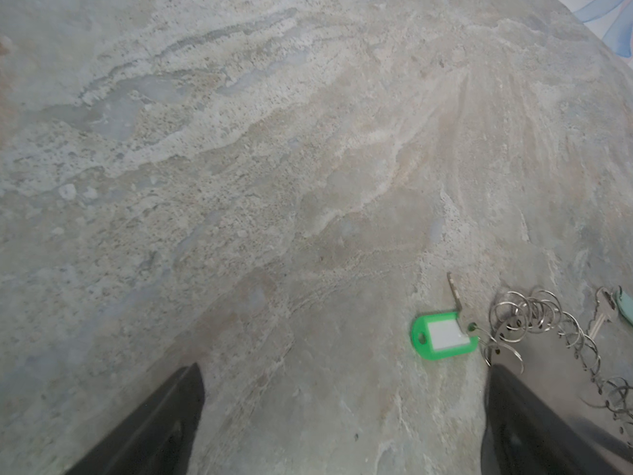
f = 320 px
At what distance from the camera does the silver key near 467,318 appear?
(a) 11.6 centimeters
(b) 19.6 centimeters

(b) 19.6 centimeters

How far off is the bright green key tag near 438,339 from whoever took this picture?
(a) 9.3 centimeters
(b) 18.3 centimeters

(b) 18.3 centimeters

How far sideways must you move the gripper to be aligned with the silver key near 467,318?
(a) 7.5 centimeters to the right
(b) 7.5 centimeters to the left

(a) 7.5 centimeters to the right

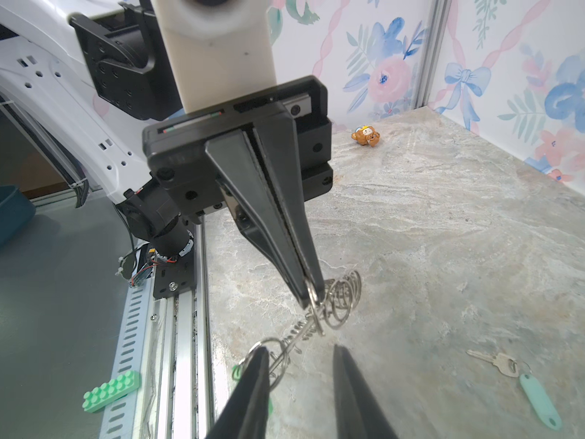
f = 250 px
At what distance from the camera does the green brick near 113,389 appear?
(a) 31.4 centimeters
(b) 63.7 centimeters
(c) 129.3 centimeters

(a) 31.4 centimeters

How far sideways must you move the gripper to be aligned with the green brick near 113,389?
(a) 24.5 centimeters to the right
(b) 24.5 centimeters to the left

(b) 24.5 centimeters to the left

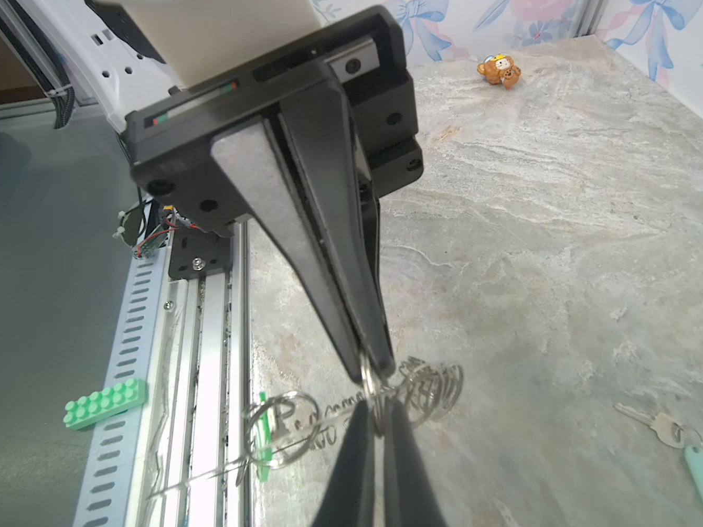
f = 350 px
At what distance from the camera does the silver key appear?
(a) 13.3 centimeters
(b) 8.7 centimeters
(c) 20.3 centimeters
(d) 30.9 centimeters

(d) 30.9 centimeters

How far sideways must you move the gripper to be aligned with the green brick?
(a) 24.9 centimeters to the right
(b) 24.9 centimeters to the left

(b) 24.9 centimeters to the left

